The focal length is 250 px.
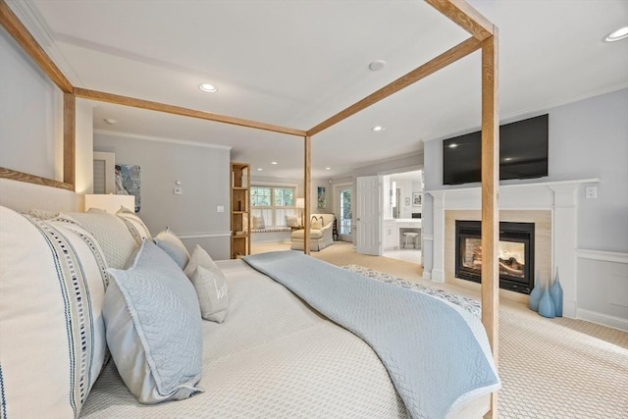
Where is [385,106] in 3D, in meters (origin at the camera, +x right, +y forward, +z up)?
(0.83, 2.95, 1.21)

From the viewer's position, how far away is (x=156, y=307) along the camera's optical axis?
28.1 inches

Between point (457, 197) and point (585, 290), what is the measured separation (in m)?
1.71

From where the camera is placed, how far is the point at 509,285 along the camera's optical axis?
3275 millimetres

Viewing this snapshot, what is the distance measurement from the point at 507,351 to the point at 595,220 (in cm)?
181

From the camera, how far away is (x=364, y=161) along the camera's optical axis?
20.4ft

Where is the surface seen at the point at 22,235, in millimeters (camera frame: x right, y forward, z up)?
(-666, 573, -58)

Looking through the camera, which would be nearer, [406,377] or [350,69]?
[406,377]

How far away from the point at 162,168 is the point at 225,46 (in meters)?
3.05

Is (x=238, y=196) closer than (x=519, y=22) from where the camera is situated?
No

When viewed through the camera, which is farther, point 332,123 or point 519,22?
point 332,123

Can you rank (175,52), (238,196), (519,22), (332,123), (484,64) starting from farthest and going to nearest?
(238,196) > (332,123) > (175,52) > (519,22) > (484,64)

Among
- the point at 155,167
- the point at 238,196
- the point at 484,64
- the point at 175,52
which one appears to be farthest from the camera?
the point at 238,196

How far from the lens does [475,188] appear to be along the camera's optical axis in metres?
3.48

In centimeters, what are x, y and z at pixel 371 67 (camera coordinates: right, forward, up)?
(49, 214, 121)

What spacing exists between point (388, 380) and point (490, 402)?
0.76 metres

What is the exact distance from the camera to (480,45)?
4.27 feet

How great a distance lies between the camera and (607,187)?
8.40 feet

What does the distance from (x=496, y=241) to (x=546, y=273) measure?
8.57 ft

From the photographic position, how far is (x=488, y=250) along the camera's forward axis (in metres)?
1.25

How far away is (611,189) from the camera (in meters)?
2.54

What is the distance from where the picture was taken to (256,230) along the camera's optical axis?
26.2 feet

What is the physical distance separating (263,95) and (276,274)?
6.39 ft
